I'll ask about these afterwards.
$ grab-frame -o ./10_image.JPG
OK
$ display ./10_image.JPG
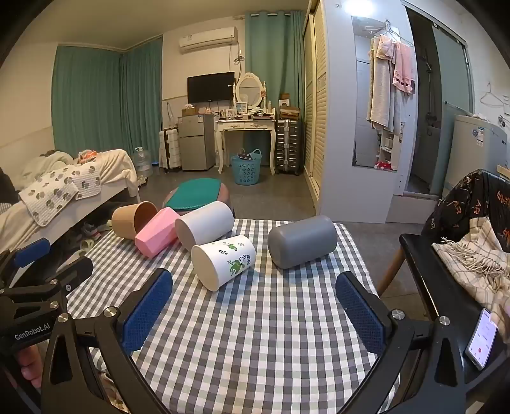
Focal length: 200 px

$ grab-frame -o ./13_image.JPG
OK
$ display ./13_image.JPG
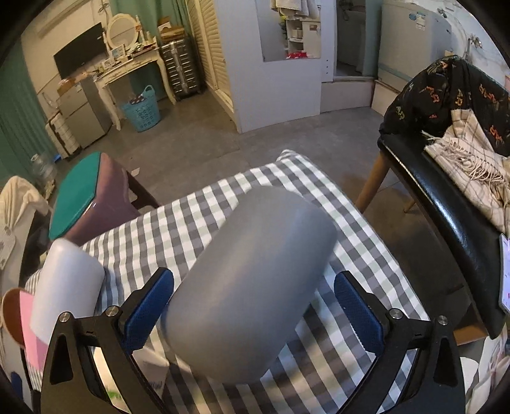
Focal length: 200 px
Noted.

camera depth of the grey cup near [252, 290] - 8 centimetres.
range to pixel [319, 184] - 19 centimetres.
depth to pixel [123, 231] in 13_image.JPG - 19 centimetres.
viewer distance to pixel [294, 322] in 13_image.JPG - 9 centimetres.
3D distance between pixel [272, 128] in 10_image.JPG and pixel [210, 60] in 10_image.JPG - 153 centimetres.
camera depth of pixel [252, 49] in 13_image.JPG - 76 centimetres.
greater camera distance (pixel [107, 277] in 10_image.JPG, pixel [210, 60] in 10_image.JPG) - Pixel [210, 60] in 10_image.JPG.
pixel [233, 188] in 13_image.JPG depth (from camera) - 20 centimetres.
